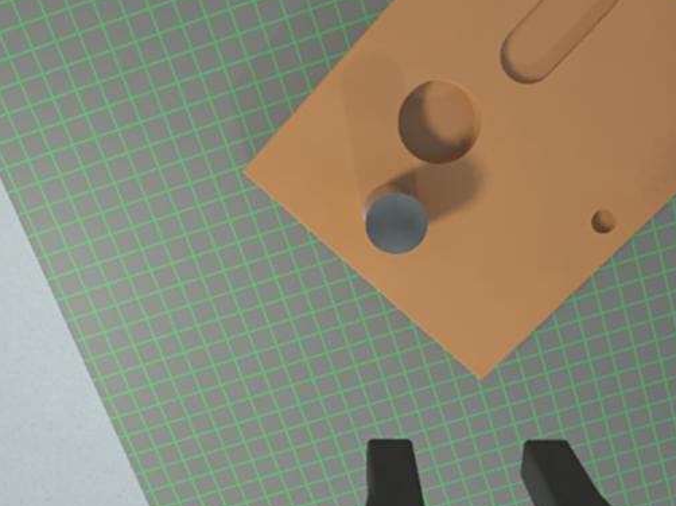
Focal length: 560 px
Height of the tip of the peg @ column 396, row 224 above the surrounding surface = 2 centimeters
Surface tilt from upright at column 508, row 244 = 90 deg
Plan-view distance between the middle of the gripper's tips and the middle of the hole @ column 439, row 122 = 7 centimeters
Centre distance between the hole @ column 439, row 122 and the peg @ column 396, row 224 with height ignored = 4 centimeters
